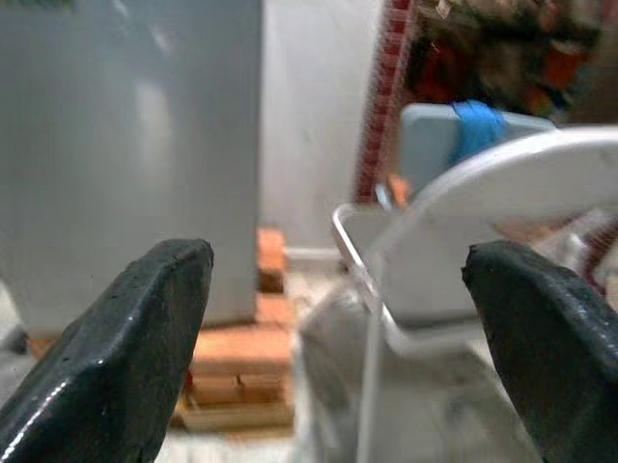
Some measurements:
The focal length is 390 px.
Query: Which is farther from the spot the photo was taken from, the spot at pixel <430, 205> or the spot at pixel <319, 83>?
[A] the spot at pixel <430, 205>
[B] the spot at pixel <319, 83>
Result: [B]
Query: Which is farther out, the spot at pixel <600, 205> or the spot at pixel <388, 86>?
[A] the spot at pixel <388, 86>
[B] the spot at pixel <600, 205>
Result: [A]
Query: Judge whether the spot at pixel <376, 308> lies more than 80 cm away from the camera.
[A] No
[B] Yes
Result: [A]
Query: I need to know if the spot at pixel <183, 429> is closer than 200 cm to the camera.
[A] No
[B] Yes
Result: [B]
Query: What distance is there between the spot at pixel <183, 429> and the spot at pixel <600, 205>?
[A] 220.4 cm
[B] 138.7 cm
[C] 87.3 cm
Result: [C]
